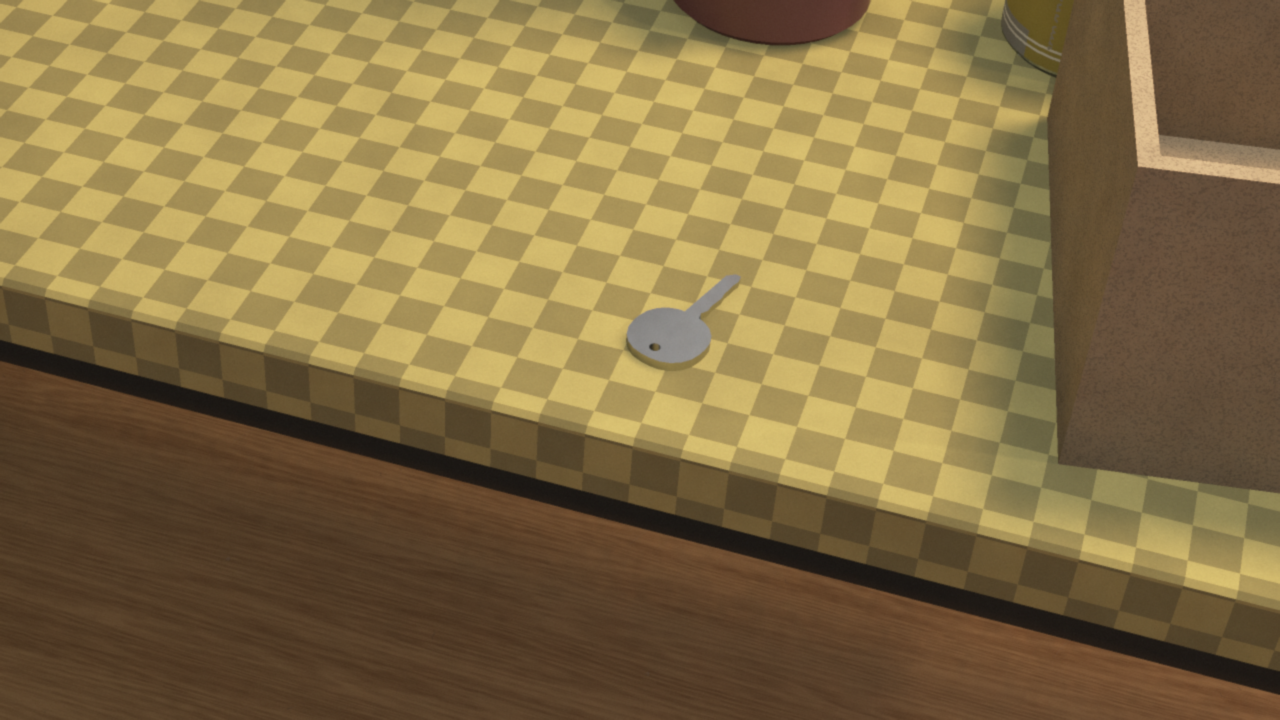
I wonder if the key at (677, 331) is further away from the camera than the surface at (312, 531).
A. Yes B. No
B.
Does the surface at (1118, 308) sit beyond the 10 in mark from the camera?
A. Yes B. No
A.
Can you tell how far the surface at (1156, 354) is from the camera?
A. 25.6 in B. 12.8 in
A.
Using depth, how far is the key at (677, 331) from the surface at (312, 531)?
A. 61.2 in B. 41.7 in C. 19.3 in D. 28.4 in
B.
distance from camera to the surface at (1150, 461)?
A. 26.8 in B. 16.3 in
A.
